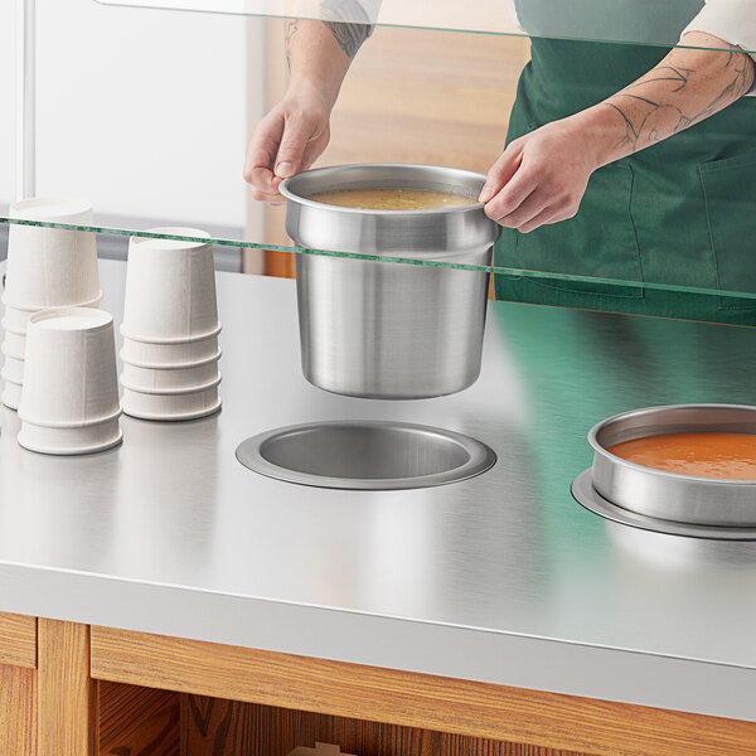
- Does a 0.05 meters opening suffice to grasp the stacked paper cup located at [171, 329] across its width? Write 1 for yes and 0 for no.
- 0
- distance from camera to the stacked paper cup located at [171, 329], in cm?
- 226 centimeters
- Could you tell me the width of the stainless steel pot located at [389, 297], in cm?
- 25 centimeters
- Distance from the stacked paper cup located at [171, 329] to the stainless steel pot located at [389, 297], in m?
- 0.30 meters
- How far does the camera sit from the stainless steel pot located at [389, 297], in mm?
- 2096 millimeters
